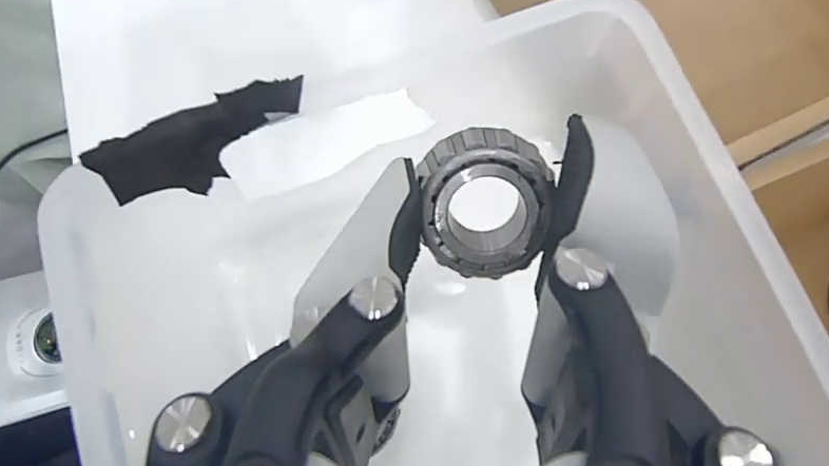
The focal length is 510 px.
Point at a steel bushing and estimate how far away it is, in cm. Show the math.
Location: (475, 152)
Opposite edges: (485, 128), (485, 276)
Size in pixels = 276 - 128 = 148 px
Physical size: about 3.8 cm
Depth = focal length * physical size / size in pixels = 510 * 3.8 / 148 = 13.1 cm
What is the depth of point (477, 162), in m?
0.12
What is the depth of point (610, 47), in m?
0.17
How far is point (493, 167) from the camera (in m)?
0.13
